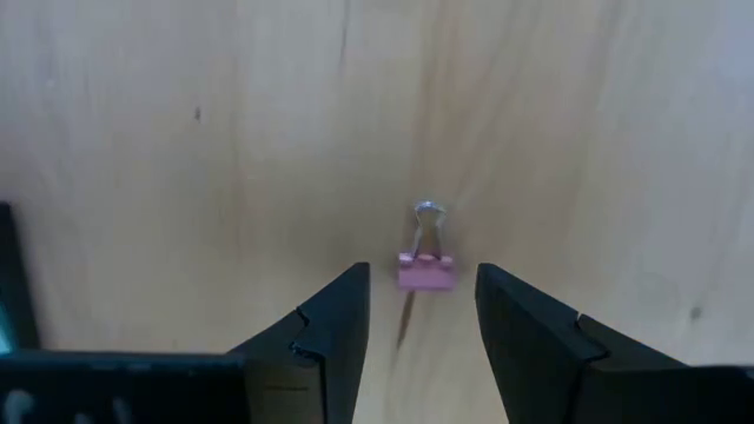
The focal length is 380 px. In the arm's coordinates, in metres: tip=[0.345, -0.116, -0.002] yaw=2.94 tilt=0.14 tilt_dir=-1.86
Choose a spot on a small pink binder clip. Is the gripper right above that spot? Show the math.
Small pink binder clip: pixel (425, 271)
Spot straight below the gripper: (414, 276)
Error right in the image ~ 0.004 m
Error up in the image ~ 0.002 m
Image right, in the arm's axes = (cos(yaw), sin(yaw)) = (cos(2.94), sin(2.94)) = (-0.980, 0.200)
Image up, in the arm's axes = (-sin(yaw), cos(yaw)) = (-0.200, -0.980)
Move = error right * image right + error up * image up = 0.004 * (-0.980, 0.200) + 0.002 * (-0.200, -0.980) = (-0.004, -0.001) m
Goal = tip + move = (0.345, -0.116) + (-0.004, -0.001) = (0.341, -0.117) m
Length of the move = sqrt((-0.004)**2 + (-0.001)**2) = 0.004 m
Lined up (within 0.02 m)? 0.004 < 0.02, so yes
